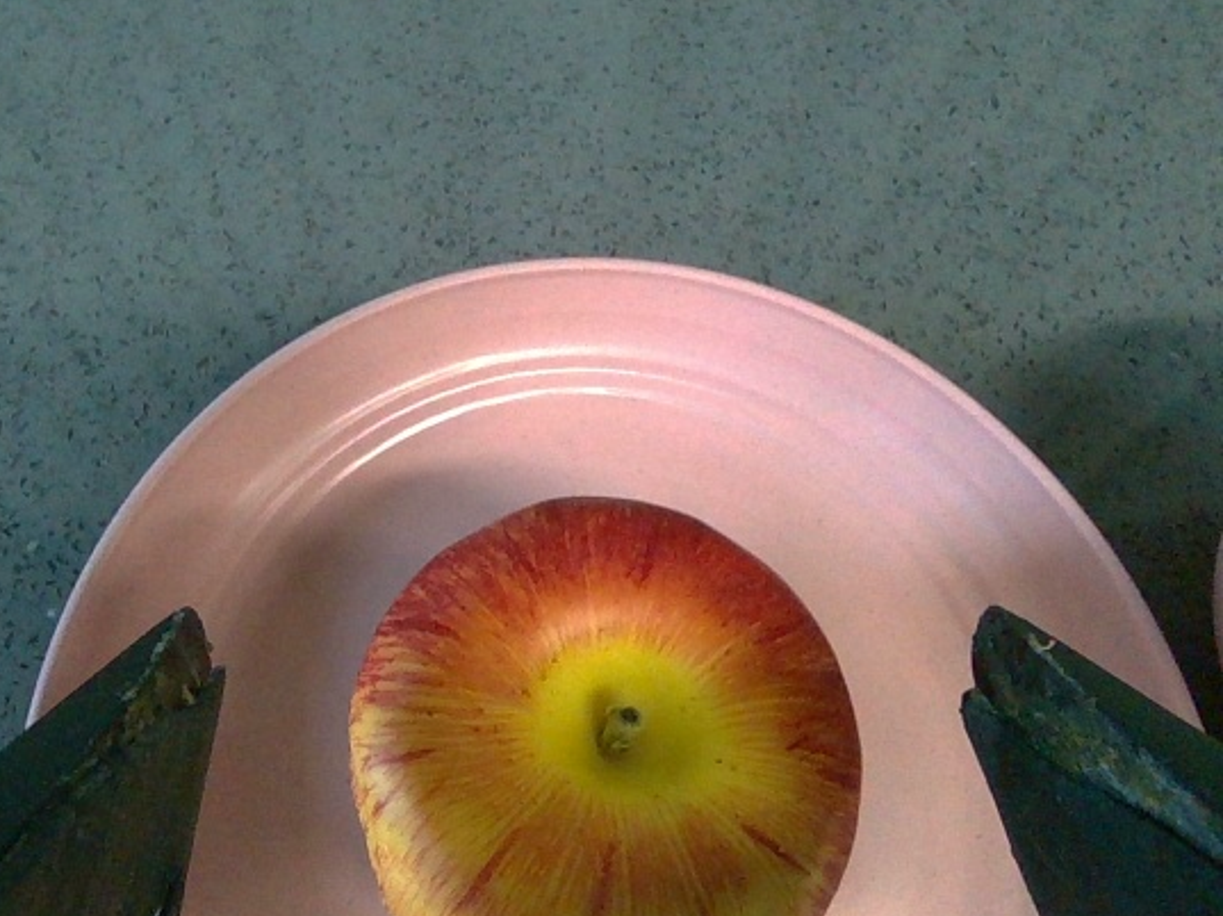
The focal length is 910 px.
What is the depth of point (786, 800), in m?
0.106
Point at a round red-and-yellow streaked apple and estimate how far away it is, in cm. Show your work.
Position in the image: (602, 730)
Opposite edges: (351, 730), (855, 730)
Span in pixels = 855 - 351 = 504 px
Physical span ~ 6.4 cm
Depth = focal length * physical span / span in pixels = 910 * 6.4 / 504 = 11.6 cm
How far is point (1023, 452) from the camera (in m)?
0.176
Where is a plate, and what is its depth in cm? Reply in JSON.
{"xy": [472, 395], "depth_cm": 19.7}
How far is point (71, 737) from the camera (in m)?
0.076
